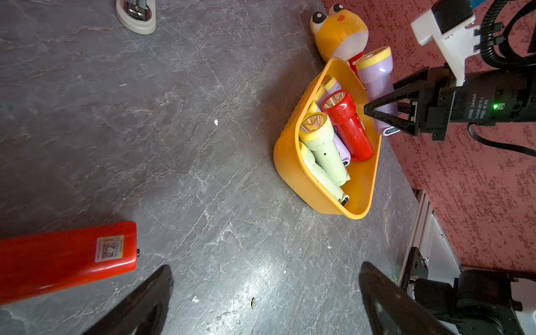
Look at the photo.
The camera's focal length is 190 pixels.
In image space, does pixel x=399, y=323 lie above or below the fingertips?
Pixel x=399, y=323 appears below the fingertips in the picture.
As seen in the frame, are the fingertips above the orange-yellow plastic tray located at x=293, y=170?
No.
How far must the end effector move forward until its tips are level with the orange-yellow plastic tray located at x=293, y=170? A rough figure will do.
Roughly 15 cm.
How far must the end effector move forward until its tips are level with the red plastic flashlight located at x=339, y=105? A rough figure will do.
Roughly 22 cm.
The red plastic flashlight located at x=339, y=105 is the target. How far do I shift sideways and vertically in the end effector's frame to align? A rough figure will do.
It's 11 cm to the right and 4 cm up.
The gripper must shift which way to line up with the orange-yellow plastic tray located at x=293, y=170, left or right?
Confirmed: right.
